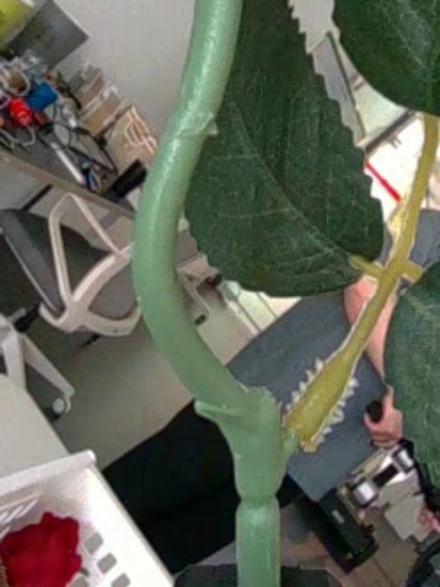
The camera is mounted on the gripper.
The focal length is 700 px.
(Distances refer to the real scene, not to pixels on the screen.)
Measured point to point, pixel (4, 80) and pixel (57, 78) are 0.6 meters apart.
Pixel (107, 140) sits 2.8 meters from the camera.
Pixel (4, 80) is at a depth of 2.2 meters.
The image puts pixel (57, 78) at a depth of 2.8 meters.
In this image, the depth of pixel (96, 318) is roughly 2.3 meters.
